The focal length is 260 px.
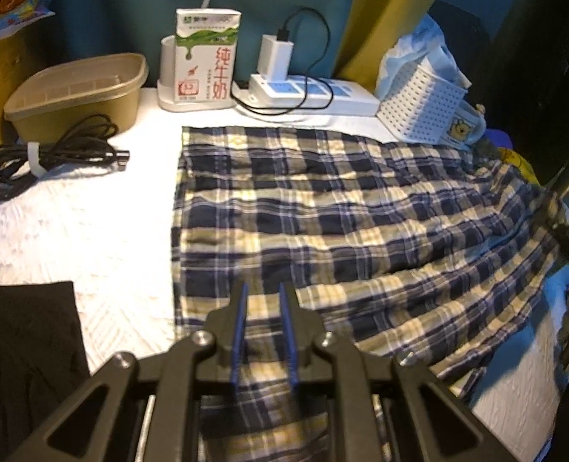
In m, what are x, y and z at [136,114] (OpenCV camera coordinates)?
(-0.153, -0.123, 0.221)

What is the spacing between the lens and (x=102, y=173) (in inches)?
6.97

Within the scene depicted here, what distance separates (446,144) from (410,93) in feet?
0.426

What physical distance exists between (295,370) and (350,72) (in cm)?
41.1

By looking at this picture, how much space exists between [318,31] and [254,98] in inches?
4.99

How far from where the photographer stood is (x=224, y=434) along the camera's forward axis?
0.099 metres

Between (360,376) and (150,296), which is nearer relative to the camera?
(360,376)

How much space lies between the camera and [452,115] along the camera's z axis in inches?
11.85

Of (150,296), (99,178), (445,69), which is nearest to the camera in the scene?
(150,296)

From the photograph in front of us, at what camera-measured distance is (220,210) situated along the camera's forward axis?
0.172 meters

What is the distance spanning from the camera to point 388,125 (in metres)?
0.337

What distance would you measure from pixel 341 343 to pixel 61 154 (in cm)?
24.7

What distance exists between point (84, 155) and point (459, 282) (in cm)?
34.2

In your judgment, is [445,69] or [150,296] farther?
[445,69]

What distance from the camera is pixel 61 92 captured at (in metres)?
0.148

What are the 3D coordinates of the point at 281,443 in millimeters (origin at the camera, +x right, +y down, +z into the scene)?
(2, 111, 102)

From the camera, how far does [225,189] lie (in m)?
0.187

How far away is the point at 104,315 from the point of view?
0.398 ft

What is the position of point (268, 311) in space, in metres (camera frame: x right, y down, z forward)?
(-0.008, 0.045, 0.141)

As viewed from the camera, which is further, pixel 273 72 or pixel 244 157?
pixel 273 72

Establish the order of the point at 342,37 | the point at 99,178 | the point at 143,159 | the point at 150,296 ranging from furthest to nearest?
the point at 342,37 > the point at 143,159 > the point at 99,178 > the point at 150,296

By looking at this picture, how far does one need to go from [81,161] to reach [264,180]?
0.165 metres

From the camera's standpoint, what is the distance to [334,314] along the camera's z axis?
0.152m
